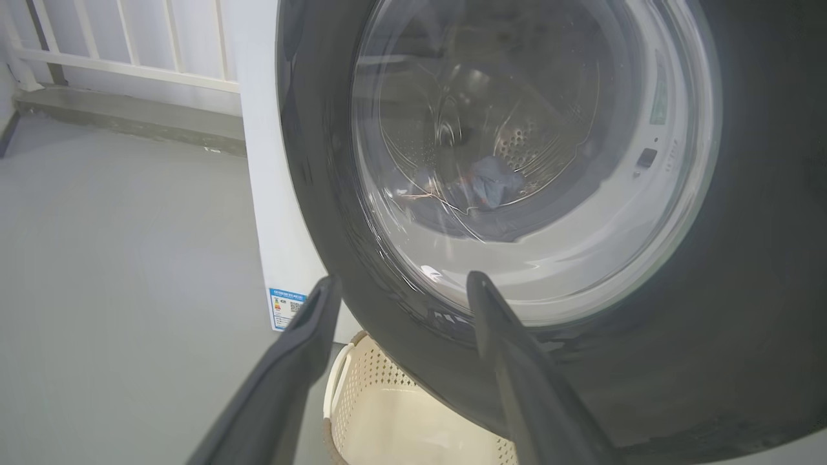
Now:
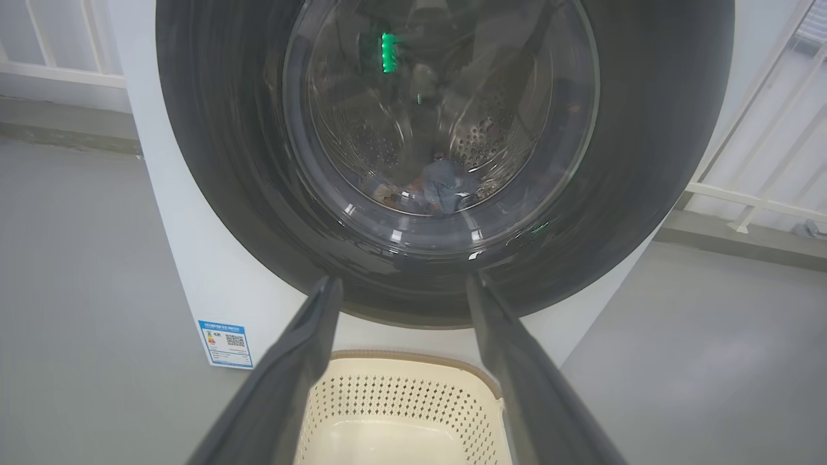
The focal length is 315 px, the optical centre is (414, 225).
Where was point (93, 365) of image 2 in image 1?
[173, 323]
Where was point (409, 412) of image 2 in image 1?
hidden
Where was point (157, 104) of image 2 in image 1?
[262, 103]
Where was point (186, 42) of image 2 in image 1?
[298, 55]
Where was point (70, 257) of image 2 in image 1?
[151, 232]
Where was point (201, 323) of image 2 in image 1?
[271, 290]
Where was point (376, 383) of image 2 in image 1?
hidden
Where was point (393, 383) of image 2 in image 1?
hidden
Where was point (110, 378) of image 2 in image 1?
[188, 335]
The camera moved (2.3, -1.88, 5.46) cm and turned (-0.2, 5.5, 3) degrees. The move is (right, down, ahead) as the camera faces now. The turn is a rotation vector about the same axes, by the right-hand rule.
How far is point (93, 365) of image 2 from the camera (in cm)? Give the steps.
In image 1: (173, 323)
Lens distortion: too large to triangulate
Depth ≈ 46.8 cm
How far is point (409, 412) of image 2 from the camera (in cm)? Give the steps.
In image 1: hidden, so can't triangulate
Depth ≈ 49.0 cm
